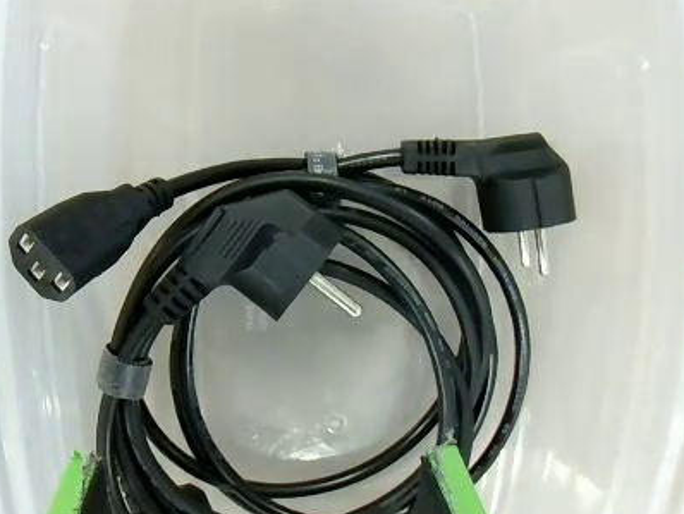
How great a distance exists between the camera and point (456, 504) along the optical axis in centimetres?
11.7

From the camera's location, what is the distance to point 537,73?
249mm

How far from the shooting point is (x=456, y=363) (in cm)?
23.3

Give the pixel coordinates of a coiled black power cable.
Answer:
(262, 262)

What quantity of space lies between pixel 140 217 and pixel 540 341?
0.179 m

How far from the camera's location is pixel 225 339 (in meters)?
0.250

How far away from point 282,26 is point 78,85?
87 millimetres

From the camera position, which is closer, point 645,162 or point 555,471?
point 645,162

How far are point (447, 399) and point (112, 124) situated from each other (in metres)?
0.167

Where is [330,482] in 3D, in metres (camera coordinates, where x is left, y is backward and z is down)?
(0.003, -0.245, 0.092)

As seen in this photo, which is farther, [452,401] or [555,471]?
[555,471]

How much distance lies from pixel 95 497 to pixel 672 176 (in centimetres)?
18.3

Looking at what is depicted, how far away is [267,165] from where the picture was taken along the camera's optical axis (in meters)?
0.221

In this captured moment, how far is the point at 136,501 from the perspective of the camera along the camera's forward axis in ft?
0.651

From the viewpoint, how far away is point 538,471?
28.9 centimetres

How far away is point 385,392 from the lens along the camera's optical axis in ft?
0.858

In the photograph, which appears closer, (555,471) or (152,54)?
(152,54)

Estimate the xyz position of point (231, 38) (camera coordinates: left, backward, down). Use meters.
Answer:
(0.042, -0.236, -0.088)
